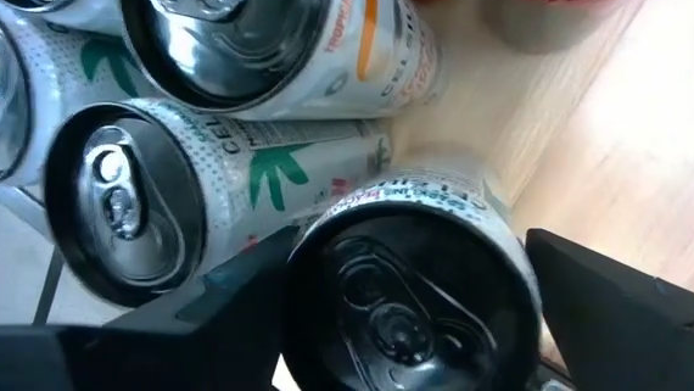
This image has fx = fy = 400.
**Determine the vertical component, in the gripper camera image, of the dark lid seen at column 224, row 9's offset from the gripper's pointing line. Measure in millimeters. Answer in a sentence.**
Offset is 60 millimetres up.

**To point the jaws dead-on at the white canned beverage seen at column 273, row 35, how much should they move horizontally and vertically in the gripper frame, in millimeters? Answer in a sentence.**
Shift it 32 millimetres to the left and 55 millimetres up.

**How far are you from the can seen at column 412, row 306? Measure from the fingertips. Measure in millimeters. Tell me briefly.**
30 millimetres, roughly.

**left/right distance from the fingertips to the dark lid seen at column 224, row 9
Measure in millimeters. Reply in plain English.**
Roughly 42 millimetres to the left for the dark lid seen at column 224, row 9.

